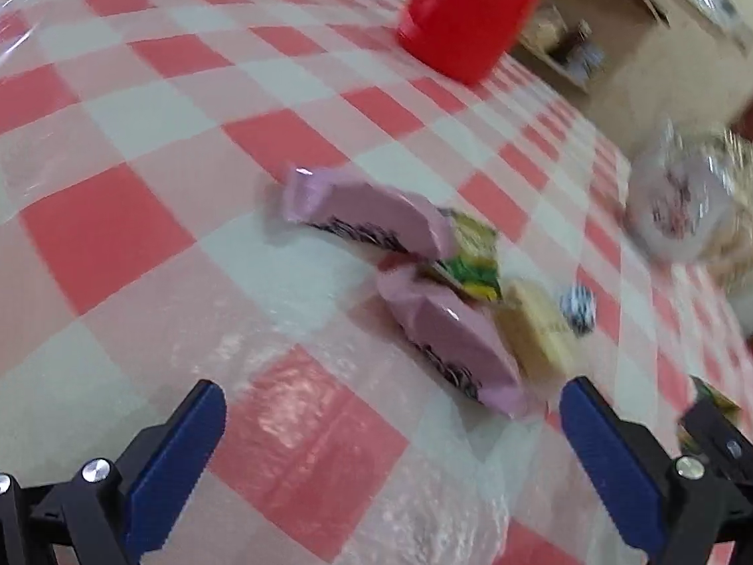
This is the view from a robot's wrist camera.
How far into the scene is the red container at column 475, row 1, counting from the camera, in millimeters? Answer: 375 millimeters
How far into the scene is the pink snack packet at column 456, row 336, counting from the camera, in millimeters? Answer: 164 millimeters
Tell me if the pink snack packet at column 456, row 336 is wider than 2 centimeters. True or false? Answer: true
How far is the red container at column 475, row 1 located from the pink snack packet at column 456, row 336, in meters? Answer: 0.390 meters
